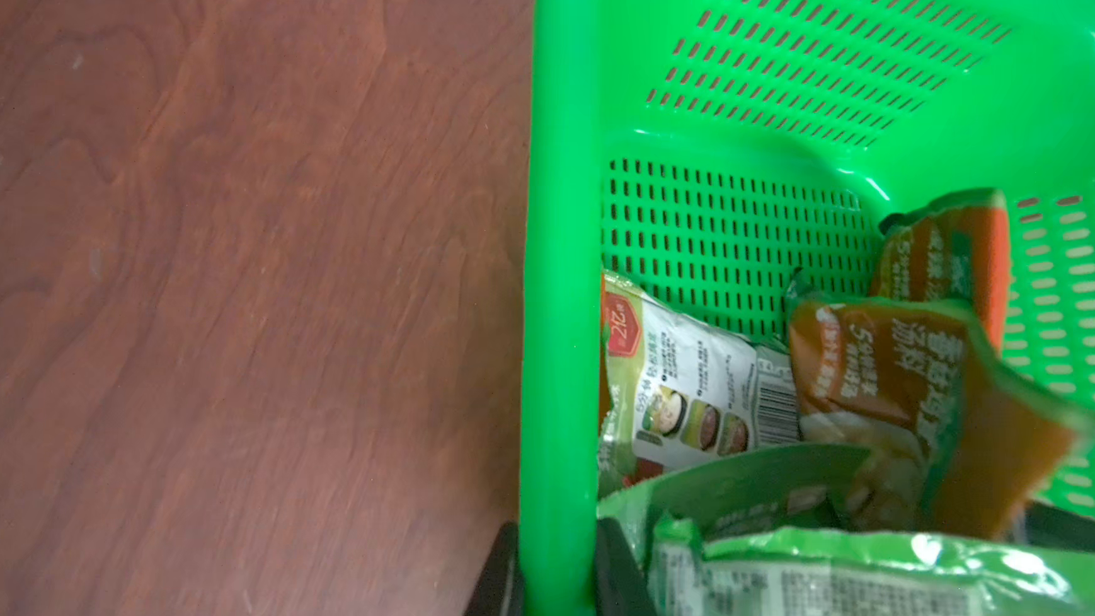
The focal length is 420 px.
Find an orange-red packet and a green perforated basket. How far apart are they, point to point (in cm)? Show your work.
Orange-red packet: pixel (944, 256), depth: about 16.7 cm
Green perforated basket: pixel (797, 67), depth: about 17.2 cm
Offset in the image plane: about 9.1 cm
Depth offset = 17.2 - 16.7 = 0.5 cm
Distance = sqrt(offset in the image plane^2 + depth offset^2) = sqrt(9.1^2 + 0.5^2) = 9.1 cm
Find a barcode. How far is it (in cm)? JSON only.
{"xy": [777, 419], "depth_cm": 17.6}
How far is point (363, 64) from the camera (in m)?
0.178
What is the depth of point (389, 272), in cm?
16.9
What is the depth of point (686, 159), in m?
0.204
